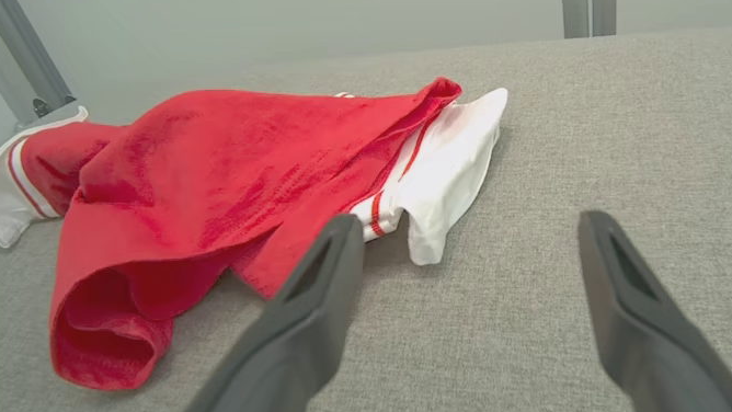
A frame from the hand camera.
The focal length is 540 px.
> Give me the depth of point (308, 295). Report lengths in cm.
9.1 cm.
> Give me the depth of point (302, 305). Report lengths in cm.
8.8 cm.
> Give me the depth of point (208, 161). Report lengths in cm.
30.3 cm.
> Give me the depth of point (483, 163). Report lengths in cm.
29.8 cm.
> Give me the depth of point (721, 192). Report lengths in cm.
24.6 cm.
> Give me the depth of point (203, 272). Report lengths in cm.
27.8 cm.
